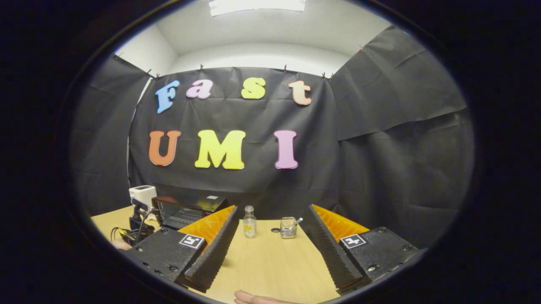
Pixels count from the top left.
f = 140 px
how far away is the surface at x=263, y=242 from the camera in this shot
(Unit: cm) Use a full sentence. The camera is separated from the surface at x=263, y=242 by 51 cm.
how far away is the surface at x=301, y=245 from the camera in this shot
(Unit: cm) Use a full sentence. The camera is separated from the surface at x=301, y=245 by 48 cm.
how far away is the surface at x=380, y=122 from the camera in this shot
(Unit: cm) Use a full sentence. The camera is separated from the surface at x=380, y=122 by 55 cm.
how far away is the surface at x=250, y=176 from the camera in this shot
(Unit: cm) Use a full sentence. The camera is separated from the surface at x=250, y=176 by 89 cm.
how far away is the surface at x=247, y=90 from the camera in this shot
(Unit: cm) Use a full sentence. The camera is separated from the surface at x=247, y=90 by 97 cm.
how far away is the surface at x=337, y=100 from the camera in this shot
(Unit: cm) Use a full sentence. The camera is separated from the surface at x=337, y=100 by 97 cm.
